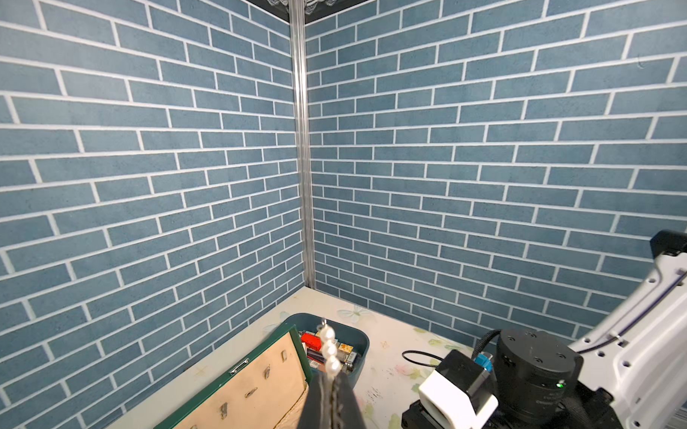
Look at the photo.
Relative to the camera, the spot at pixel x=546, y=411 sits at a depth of 226mm.
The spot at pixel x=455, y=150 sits 651mm from the camera.
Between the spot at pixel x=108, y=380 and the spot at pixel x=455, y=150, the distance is 917mm.
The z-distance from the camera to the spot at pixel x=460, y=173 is 656mm.
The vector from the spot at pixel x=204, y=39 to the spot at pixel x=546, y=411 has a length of 824mm.
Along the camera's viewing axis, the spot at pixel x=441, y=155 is 672mm out.
